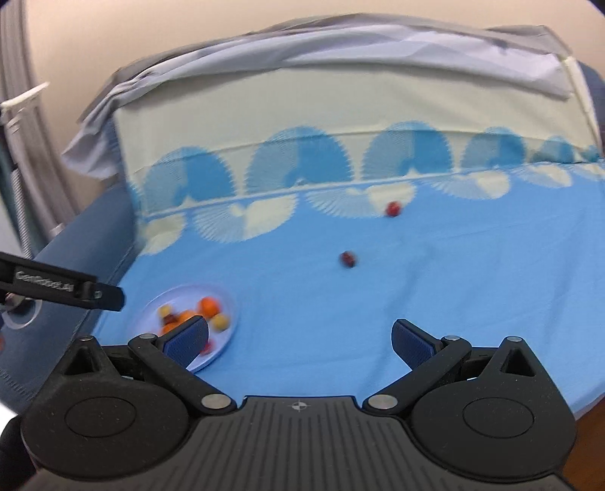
How far does the spot at pixel 246,149 lie from the point of view of this shot?
A) 22 centimetres
B) 13 centimetres
C) 67 centimetres
D) 39 centimetres
Answer: C) 67 centimetres
Tell which is farther away: the spot at pixel 220,66 or the spot at pixel 508,306.
A) the spot at pixel 508,306
B) the spot at pixel 220,66
Answer: B) the spot at pixel 220,66
Can you estimate how far the spot at pixel 199,32 is from the spot at pixel 508,306?
A) 102 centimetres
B) 51 centimetres
Answer: A) 102 centimetres
